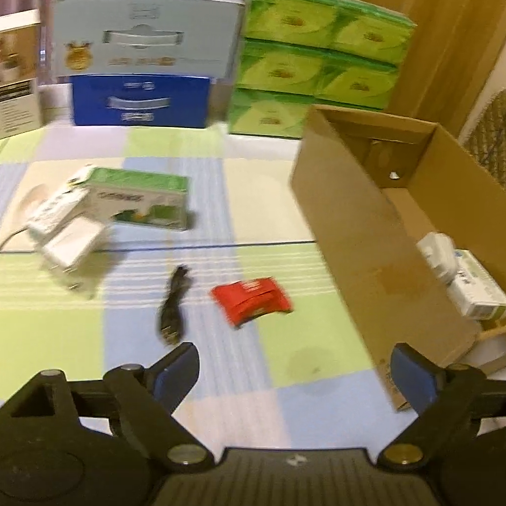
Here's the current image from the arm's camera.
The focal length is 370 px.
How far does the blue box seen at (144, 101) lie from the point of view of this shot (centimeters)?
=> Around 49 centimeters.
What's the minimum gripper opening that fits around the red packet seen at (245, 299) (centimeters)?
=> 4 centimeters or so.
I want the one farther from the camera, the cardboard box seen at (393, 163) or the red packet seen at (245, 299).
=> The cardboard box, it's more distant.
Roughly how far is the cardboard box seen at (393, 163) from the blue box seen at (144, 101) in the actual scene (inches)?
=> Roughly 16 inches in a straight line.
